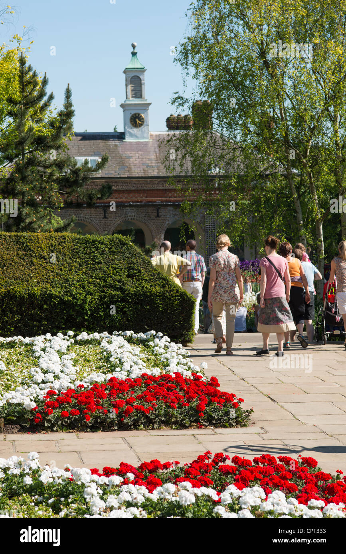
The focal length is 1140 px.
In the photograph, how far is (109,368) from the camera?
44.4ft

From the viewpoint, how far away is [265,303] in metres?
16.4

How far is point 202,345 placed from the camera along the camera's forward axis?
1912 centimetres

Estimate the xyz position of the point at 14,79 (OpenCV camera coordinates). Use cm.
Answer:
(-597, -745, 4316)

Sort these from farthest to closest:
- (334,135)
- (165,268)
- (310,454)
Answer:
(334,135)
(165,268)
(310,454)

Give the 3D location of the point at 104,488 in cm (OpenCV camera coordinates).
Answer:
(-40, 123, 668)

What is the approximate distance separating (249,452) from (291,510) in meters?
2.65

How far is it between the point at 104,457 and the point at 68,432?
5.22 ft

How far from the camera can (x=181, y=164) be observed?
116ft

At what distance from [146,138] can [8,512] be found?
190 feet

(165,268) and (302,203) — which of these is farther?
(302,203)

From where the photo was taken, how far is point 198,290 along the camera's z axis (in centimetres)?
2178

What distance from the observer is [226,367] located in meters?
15.0

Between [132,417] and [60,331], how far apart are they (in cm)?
800

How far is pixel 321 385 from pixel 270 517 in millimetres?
7345

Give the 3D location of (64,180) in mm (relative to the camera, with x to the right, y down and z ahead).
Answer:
(-3727, -3335, 39406)

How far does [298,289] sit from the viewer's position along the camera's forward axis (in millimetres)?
18781

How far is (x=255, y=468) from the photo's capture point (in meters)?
6.97

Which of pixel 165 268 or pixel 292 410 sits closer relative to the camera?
pixel 292 410

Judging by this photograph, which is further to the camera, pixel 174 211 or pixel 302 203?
pixel 174 211

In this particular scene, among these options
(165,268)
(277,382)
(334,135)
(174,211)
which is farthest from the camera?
(174,211)

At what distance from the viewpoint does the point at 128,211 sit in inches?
2192

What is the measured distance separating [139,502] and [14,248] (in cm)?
1396
